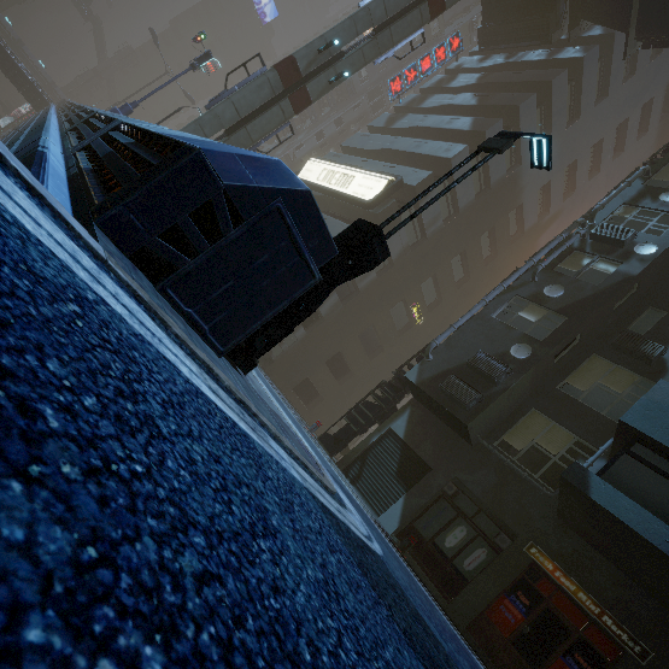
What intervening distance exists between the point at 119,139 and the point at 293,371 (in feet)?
66.5

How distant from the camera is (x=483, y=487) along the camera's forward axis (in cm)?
1224

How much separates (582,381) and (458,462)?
5.06 m

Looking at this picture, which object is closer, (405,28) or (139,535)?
(139,535)

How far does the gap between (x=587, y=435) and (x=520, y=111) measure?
74.3ft

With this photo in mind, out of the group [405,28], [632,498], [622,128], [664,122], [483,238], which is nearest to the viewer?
[632,498]

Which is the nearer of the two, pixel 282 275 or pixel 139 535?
pixel 139 535

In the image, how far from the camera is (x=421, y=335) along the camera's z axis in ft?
103

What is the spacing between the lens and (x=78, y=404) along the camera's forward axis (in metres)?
0.92

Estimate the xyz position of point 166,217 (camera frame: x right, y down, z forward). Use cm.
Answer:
(-162, -112, 368)

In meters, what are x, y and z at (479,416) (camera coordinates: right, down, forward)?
(4.54, 2.62, 12.35)

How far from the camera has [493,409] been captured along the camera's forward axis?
12.7 m

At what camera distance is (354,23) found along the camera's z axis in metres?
18.9

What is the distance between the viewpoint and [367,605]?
2.18 m

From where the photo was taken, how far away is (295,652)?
100 centimetres

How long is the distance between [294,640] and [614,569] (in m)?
12.5

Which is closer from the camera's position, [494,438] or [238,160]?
[238,160]

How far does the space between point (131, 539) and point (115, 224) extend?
3473 millimetres

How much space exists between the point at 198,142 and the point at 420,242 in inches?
927

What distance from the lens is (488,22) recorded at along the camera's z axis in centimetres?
3012

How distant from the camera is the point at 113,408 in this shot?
107 centimetres

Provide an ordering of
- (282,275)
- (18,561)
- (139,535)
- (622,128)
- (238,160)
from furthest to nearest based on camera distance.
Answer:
1. (622,128)
2. (282,275)
3. (238,160)
4. (139,535)
5. (18,561)

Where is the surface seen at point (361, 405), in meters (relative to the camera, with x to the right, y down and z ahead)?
(1.07, 2.99, 16.05)
